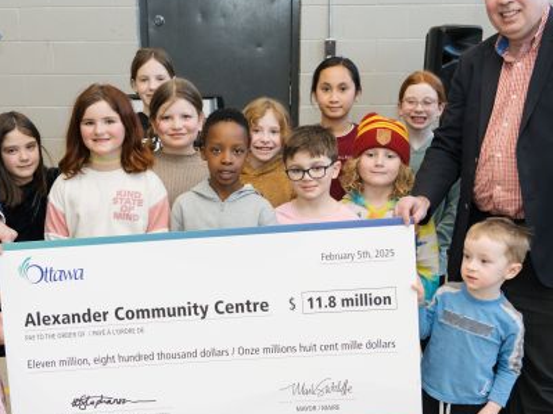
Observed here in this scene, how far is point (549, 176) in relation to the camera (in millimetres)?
1837

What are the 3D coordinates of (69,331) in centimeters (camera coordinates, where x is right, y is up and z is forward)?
(-62, -37, 187)

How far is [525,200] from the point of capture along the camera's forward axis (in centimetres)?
185

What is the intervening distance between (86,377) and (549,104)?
61.1 inches

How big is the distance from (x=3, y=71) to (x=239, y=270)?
3495 mm

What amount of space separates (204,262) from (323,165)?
1.68ft

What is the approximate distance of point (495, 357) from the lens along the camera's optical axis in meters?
1.88

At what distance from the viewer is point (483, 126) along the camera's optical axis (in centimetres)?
196

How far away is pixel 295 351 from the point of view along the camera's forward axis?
1916mm

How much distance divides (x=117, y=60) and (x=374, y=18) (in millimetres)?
1870

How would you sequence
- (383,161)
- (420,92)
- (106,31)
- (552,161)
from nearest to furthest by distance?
(552,161) < (383,161) < (420,92) < (106,31)

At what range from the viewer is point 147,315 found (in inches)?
74.0

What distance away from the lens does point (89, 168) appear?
214 centimetres

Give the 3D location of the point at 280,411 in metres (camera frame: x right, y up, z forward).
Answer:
(0.01, -0.63, 1.93)

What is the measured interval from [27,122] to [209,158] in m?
0.73

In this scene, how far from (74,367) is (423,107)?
1.82 m

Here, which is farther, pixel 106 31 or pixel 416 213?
pixel 106 31

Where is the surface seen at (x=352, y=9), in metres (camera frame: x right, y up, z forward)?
(0.53, 1.40, 4.58)

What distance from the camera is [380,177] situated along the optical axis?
221cm

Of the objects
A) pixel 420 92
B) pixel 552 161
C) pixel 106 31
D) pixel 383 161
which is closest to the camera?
pixel 552 161

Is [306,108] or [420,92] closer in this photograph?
[420,92]

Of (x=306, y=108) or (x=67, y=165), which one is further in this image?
(x=306, y=108)

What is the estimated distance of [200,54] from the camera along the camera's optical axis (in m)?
4.70
